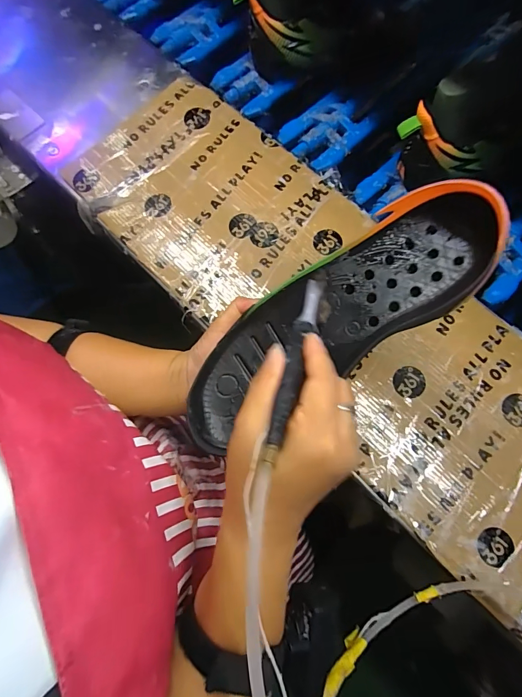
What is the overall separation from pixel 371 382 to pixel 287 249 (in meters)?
0.181

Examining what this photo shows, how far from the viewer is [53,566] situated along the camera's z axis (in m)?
0.184

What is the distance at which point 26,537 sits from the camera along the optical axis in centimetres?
18.2

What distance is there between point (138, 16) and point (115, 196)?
1.338 feet

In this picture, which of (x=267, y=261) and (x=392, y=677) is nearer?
(x=267, y=261)

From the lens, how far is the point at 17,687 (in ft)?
0.508

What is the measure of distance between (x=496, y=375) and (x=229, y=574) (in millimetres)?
337

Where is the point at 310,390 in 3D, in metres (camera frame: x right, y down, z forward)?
(0.028, 0.024, 0.219)

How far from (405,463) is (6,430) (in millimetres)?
340

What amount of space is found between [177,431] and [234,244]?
227 mm

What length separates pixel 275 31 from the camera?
1.672 feet

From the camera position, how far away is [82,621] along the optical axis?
0.603 feet

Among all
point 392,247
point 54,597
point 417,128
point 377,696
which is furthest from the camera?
point 377,696

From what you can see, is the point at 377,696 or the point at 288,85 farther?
the point at 377,696

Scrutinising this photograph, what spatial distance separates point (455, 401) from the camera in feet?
1.299

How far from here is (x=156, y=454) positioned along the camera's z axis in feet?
0.930

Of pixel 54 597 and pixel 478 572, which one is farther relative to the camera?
pixel 478 572

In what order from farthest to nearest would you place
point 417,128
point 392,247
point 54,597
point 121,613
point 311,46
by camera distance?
point 311,46, point 417,128, point 392,247, point 121,613, point 54,597

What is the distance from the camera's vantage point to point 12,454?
196 millimetres

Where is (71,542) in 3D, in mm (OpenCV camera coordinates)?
(-97, 99, 195)

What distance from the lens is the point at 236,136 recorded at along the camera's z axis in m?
0.502

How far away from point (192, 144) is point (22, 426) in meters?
0.425

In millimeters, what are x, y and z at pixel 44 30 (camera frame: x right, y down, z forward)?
(-329, -483, 575)
